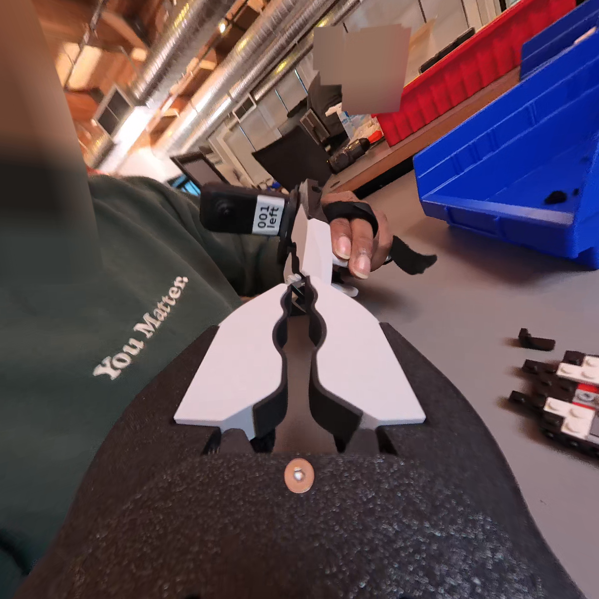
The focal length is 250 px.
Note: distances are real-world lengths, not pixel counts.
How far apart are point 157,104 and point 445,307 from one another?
474.8 centimetres

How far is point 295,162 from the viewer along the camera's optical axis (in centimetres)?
122.6

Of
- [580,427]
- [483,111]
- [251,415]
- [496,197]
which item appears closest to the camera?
[251,415]

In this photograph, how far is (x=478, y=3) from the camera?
4.906 metres

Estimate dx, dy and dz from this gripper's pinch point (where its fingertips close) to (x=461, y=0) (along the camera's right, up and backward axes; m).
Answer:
(3.202, 5.888, -4.811)

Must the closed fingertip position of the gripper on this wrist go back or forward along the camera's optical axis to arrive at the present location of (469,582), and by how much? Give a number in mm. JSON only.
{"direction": "back", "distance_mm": 107}

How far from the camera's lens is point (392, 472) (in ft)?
0.163

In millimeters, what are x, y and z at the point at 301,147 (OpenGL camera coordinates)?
(12, 774, -1282)

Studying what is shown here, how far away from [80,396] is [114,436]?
180 millimetres

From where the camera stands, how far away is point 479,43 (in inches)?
21.55

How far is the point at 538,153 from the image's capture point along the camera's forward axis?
314 mm

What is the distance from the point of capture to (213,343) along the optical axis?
87 millimetres

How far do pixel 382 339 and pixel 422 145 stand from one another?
70.2cm

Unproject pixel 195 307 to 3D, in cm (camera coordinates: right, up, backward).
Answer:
(-11.7, -0.9, -28.2)

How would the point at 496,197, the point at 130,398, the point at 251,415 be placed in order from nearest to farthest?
the point at 251,415, the point at 130,398, the point at 496,197

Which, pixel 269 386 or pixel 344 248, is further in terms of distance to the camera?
pixel 344 248

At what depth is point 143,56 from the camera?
11.147ft

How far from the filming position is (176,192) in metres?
0.352

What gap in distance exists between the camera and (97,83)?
11.271ft

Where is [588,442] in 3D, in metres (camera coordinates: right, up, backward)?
(0.132, -0.065, -0.115)

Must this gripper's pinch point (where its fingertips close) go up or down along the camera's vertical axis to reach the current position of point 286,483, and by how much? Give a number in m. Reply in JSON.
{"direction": "down", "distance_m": 0.044}

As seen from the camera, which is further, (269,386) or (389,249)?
(389,249)

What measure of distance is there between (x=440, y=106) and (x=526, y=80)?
0.420 metres

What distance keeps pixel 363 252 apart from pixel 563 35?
701mm

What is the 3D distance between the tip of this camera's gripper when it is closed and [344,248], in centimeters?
4.8

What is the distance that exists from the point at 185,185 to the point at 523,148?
5.277 m

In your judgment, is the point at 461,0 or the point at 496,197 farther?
the point at 461,0
